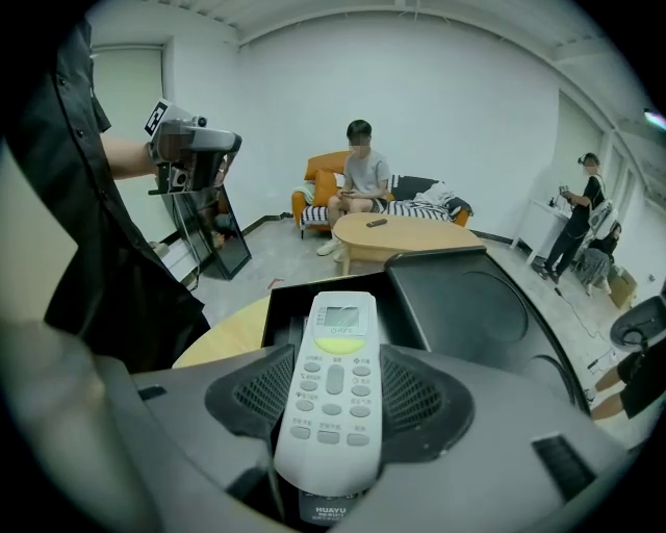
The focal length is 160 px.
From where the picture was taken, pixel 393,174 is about 1.65m away.
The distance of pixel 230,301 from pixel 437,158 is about 2.53m.
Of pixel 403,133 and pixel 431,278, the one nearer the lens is pixel 431,278.
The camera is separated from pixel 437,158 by 1.38m.
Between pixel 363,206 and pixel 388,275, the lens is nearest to pixel 388,275.
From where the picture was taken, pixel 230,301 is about 1.14m away.
